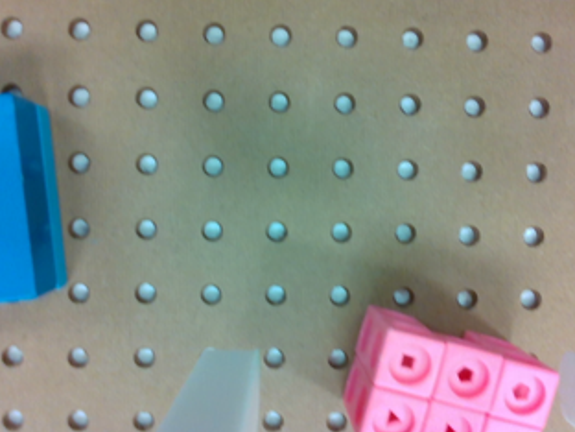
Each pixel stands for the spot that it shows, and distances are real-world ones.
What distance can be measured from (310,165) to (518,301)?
0.09m

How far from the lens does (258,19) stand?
0.20 meters

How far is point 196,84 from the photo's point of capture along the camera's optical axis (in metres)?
0.20

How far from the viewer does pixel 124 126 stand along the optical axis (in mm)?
202

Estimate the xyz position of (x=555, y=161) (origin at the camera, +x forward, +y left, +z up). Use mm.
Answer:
(207, -97, 20)

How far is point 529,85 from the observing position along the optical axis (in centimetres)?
20.7

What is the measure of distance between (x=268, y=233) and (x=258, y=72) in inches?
2.28

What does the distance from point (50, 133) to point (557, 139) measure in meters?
0.18

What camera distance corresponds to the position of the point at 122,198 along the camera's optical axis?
203mm

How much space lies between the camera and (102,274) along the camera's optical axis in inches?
8.03

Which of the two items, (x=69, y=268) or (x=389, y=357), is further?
(x=69, y=268)

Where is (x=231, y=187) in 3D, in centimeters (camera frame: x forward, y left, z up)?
(20.4, 2.0, 1.0)

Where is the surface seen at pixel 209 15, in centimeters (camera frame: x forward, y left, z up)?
(20.4, 2.8, 7.2)

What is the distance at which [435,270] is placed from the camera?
0.21 metres

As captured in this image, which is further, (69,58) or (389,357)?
(69,58)

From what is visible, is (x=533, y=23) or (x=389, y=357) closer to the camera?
(x=389, y=357)

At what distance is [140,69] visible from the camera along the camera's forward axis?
20.1 centimetres

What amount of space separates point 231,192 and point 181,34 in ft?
0.19

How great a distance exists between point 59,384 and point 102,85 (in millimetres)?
108

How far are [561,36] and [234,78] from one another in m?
0.12

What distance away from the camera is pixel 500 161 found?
0.21m
